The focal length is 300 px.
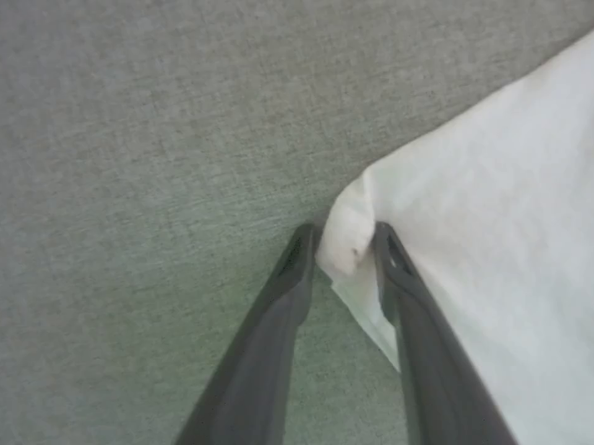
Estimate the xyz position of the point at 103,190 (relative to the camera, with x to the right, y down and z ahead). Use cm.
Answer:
(-6.1, -1.1, 10.2)

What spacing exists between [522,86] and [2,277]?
18.5 cm

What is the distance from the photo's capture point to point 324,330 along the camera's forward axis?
0.333 ft

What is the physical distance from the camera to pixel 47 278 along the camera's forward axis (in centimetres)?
11.3

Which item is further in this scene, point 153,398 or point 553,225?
point 153,398

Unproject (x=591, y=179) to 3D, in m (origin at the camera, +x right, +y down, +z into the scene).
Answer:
(0.093, -0.013, 0.083)

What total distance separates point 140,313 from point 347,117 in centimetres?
9.5

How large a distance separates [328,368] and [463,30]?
113 mm

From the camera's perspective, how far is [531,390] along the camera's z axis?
98mm

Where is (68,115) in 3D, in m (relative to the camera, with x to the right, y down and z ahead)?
(-0.071, -0.034, 0.099)

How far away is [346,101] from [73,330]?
12.4cm

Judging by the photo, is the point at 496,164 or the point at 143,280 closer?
the point at 496,164

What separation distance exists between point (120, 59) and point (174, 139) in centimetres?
2.8

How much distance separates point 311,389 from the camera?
108 mm

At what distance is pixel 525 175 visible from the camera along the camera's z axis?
8.5cm

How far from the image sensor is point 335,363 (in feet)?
0.342

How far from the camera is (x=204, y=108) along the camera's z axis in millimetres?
91

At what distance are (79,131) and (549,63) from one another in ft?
0.464

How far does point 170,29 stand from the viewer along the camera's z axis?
0.290ft

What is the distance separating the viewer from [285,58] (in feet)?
0.278

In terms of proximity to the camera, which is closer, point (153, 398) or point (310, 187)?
point (310, 187)
